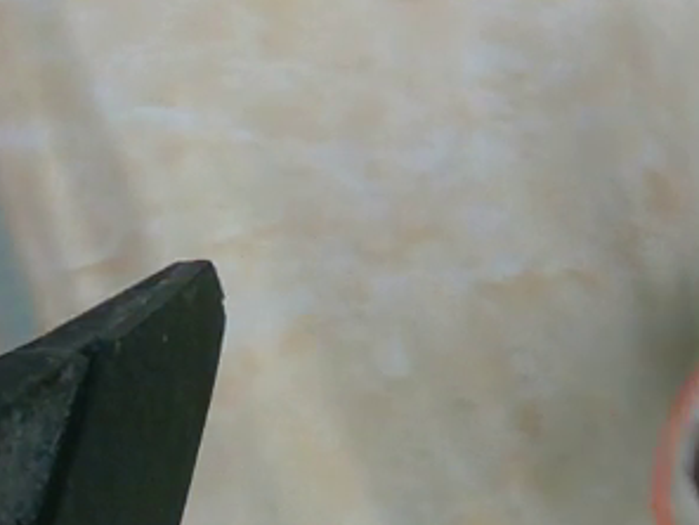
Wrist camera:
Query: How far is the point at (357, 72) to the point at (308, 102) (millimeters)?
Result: That's roughly 25mm.
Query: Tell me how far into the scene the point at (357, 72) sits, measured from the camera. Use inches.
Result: About 15.9in from the camera.
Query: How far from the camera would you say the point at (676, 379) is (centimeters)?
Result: The camera is 39.0cm from the point at (676, 379).
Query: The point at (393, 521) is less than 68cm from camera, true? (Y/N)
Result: Y.
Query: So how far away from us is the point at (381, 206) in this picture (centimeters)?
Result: 38.8cm.
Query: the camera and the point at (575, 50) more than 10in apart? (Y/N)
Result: Y.
